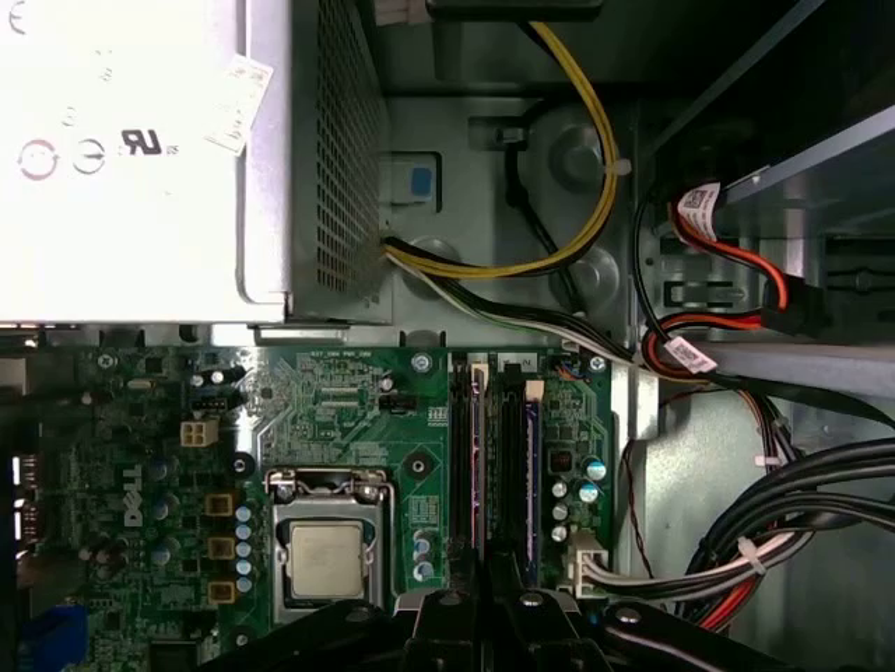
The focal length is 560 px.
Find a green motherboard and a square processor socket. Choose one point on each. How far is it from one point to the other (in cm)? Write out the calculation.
Green motherboard: at (203, 461), depth ≈ 23.3 cm
Square processor socket: at (325, 567), depth ≈ 22.8 cm
Gap across the image ≈ 6.8 cm
Depth gap = 23.3 - 22.8 = 0.5 cm
Total distance = √(gap across the image² + depth gap²) = √(6.8² + 0.5²) = 6.8 cm
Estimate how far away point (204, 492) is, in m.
0.233
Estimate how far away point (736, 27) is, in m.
0.166
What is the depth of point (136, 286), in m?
0.089
